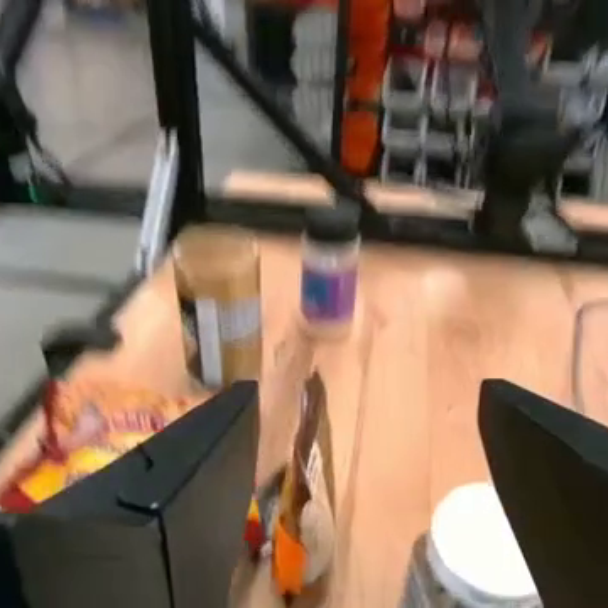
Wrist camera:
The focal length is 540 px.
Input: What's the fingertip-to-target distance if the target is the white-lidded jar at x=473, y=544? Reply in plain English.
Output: The distance separating the white-lidded jar at x=473, y=544 from the fingertips is 0.120 meters.
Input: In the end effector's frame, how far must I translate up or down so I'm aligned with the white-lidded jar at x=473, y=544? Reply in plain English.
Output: The up/down move of the end effector in its own frame that lines it up with the white-lidded jar at x=473, y=544 is 0.095 meters down.
